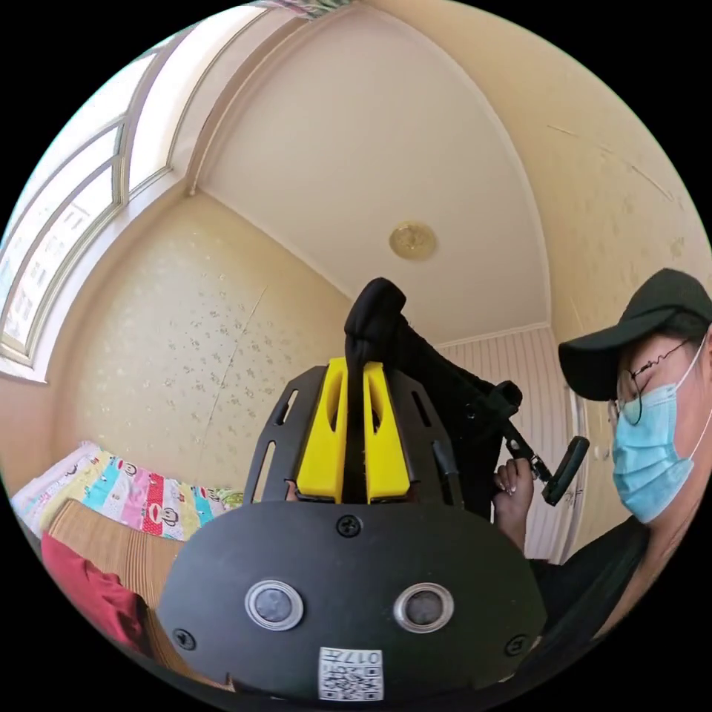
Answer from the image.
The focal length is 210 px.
Does pixel (399, 200) lie farther from the camera than pixel (253, 256)?
no

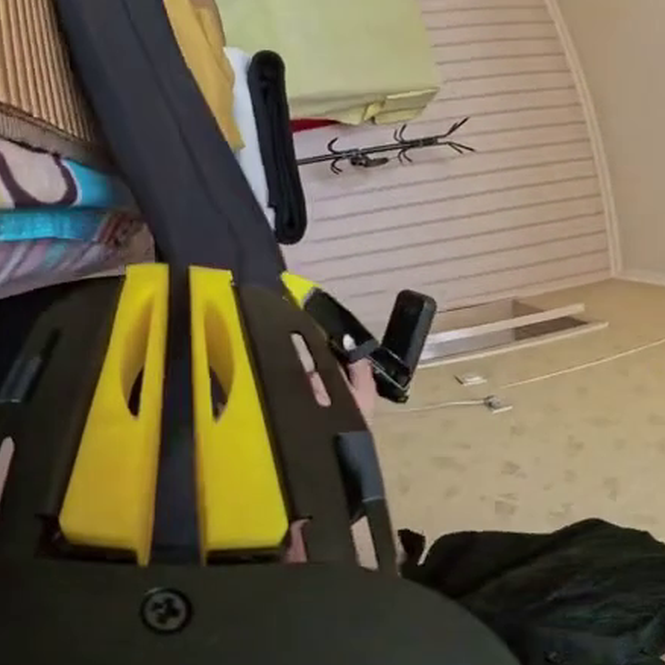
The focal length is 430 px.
Does pixel (343, 155) lie farther from the camera than pixel (431, 506)?
yes

